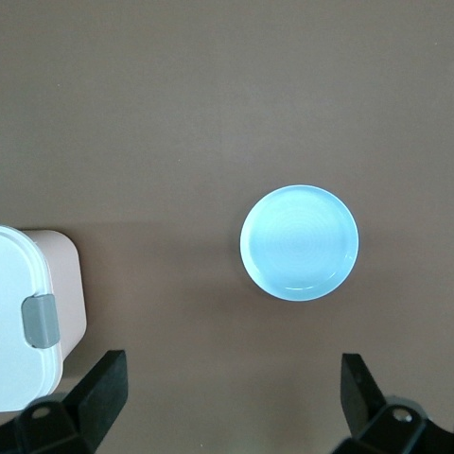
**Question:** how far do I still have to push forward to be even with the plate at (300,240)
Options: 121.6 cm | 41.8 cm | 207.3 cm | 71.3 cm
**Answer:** 41.8 cm

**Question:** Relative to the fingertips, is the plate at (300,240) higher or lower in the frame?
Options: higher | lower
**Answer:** higher

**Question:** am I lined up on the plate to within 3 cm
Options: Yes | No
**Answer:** No

